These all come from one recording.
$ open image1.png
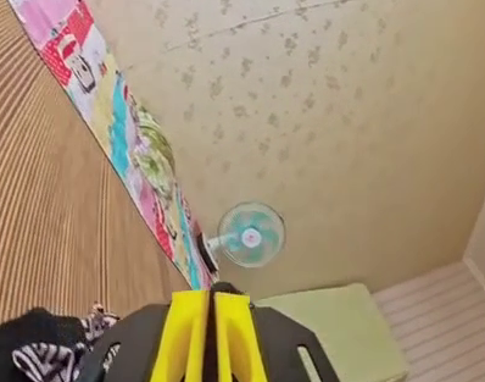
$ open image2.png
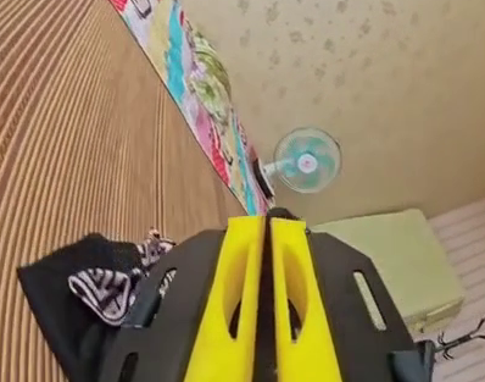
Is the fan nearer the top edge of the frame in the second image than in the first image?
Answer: yes
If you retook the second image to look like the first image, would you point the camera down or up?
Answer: up
